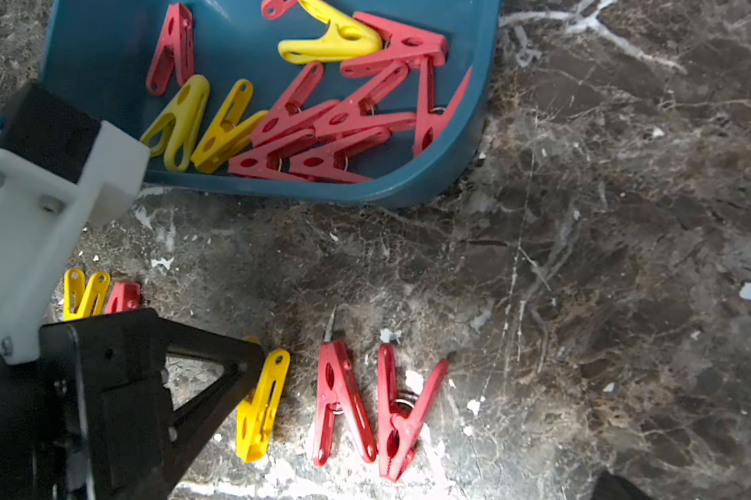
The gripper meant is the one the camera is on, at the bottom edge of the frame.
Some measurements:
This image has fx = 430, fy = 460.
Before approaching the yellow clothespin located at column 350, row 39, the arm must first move 1.6 centimeters left and 7.8 centimeters up.
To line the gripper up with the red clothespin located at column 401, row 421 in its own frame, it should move 1.1 centimeters right and 6.5 centimeters down.
